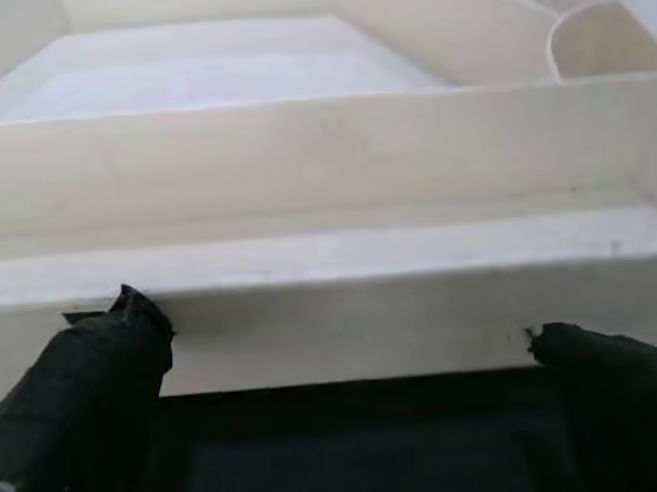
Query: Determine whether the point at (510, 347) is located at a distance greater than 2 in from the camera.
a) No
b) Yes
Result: b) Yes
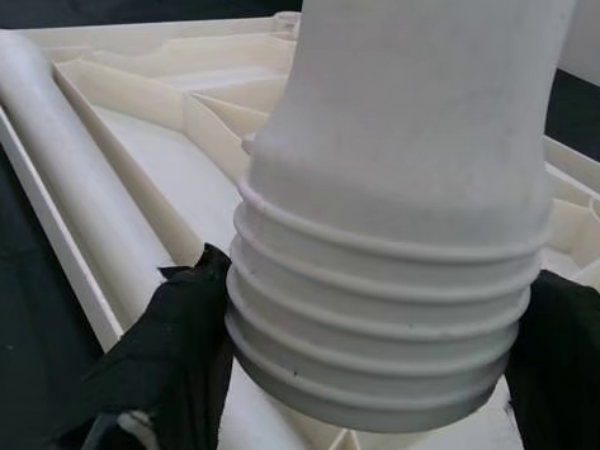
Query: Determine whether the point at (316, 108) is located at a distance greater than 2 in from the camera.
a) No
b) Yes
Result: b) Yes
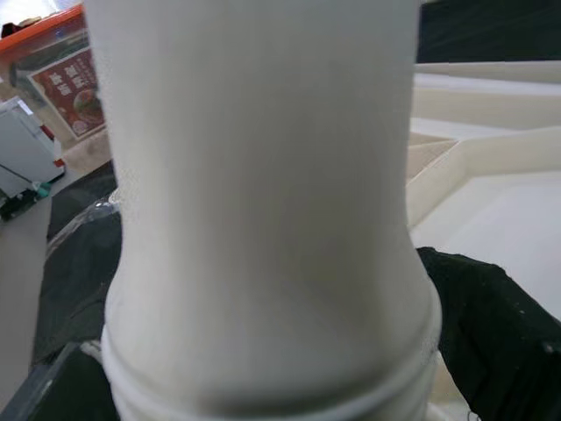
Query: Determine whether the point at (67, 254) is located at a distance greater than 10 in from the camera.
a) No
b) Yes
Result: b) Yes
